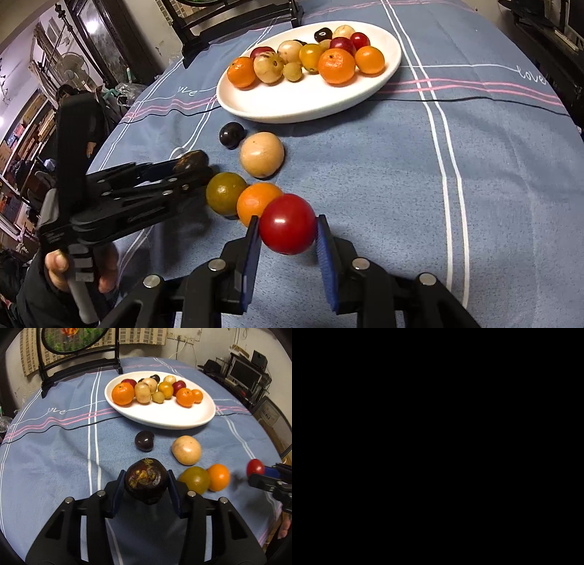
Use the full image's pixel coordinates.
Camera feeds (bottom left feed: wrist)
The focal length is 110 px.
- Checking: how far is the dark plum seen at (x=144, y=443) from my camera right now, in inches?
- I'd estimate 6.3 in.
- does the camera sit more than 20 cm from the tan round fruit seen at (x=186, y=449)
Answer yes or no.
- No.
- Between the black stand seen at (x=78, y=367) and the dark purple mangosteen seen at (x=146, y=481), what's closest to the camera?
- Closer: the dark purple mangosteen
